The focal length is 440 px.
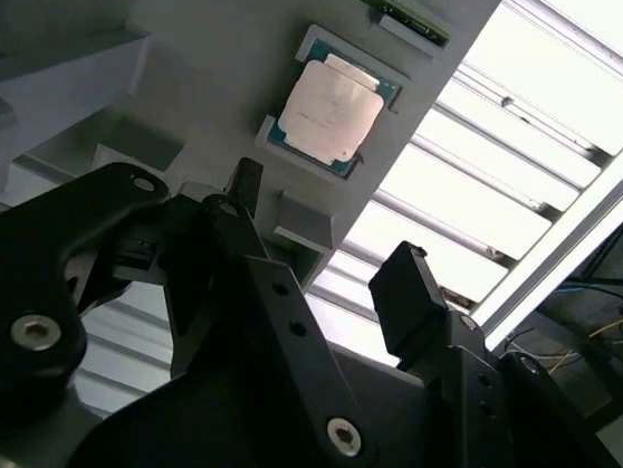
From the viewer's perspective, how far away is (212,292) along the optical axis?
96 mm

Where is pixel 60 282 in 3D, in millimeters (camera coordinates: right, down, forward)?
(-40, 8, 68)

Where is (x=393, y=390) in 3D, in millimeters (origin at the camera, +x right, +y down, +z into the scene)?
(16, 30, 86)

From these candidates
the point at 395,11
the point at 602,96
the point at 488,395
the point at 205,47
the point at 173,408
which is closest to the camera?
the point at 173,408

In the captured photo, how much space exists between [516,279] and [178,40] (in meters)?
0.25

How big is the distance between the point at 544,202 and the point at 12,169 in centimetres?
32.1

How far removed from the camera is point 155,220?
103 millimetres

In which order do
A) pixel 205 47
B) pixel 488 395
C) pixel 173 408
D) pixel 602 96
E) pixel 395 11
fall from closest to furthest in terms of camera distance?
pixel 173 408, pixel 488 395, pixel 395 11, pixel 205 47, pixel 602 96

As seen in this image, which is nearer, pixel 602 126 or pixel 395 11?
pixel 395 11

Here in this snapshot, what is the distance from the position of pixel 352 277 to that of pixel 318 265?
6.4 centimetres

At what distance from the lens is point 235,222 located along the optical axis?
0.11 meters

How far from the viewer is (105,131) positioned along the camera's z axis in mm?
241

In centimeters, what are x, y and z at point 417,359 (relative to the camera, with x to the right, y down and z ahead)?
(2.8, 3.4, 11.9)

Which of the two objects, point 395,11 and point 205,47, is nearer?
point 395,11

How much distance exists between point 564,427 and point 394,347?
4.6 centimetres

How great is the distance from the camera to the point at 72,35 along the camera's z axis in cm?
21.7

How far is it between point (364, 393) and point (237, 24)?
0.19 m

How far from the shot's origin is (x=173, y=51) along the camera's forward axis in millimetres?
221

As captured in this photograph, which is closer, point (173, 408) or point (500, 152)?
point (173, 408)

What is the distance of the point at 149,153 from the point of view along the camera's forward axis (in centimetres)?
22.3

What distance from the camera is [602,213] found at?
272mm

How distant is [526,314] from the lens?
30.9 cm

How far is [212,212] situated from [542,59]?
0.21 metres
